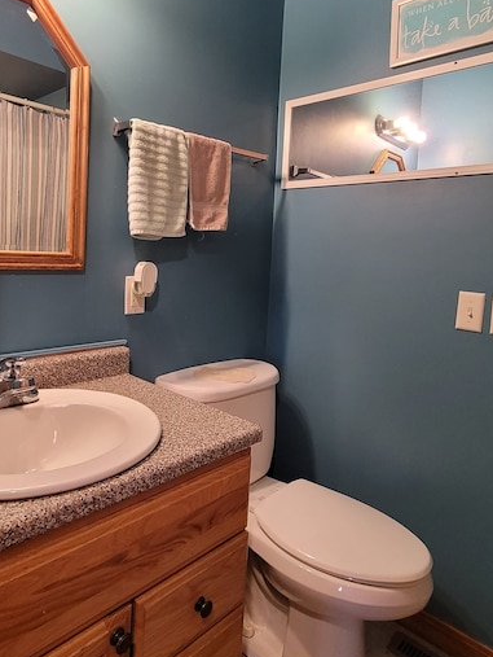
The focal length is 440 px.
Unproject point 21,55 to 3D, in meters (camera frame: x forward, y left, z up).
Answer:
(0.97, 0.56, 0.68)

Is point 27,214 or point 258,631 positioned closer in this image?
point 27,214

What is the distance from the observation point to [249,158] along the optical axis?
1.63 m

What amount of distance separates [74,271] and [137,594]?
0.77 meters

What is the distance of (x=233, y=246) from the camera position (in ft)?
5.39

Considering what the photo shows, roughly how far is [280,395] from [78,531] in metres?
1.25

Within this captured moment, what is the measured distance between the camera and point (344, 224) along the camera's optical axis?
5.25ft

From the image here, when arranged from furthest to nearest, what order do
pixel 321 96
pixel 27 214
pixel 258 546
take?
1. pixel 321 96
2. pixel 258 546
3. pixel 27 214

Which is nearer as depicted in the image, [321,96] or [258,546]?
[258,546]

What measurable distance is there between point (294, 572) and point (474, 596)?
69 centimetres

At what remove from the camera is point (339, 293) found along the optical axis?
5.41 feet

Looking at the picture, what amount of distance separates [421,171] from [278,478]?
1.31m

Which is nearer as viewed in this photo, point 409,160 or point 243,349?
point 409,160

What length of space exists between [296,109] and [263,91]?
0.49ft

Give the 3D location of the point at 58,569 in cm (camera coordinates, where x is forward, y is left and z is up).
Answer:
(66, 28, -35)

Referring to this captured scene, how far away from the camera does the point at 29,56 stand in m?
0.98

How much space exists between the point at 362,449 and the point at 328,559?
565 mm

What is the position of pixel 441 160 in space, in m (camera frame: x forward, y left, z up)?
(1.39, -0.60, 0.54)

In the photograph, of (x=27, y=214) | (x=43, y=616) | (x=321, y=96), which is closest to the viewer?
(x=43, y=616)

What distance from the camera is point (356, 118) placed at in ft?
5.11

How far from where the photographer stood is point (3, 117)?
3.16 ft

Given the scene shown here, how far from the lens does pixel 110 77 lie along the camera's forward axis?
115 centimetres

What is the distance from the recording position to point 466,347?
142cm
